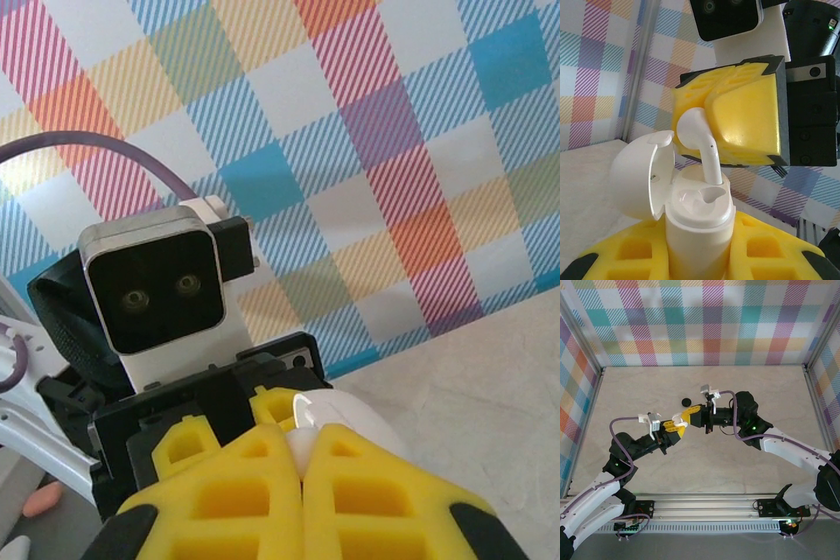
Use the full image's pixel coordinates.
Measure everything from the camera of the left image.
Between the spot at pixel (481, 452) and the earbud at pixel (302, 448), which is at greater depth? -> The spot at pixel (481, 452) is more distant.
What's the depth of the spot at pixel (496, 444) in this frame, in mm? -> Roughly 457 mm.
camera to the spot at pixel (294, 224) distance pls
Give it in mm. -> It's roughly 639 mm from the lens.
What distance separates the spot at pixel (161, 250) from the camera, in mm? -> Somewhere near 146 mm.
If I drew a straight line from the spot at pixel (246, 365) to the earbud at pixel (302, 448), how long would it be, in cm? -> Looks like 9.6 cm.
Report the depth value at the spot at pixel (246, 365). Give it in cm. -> Maybe 17.5 cm.
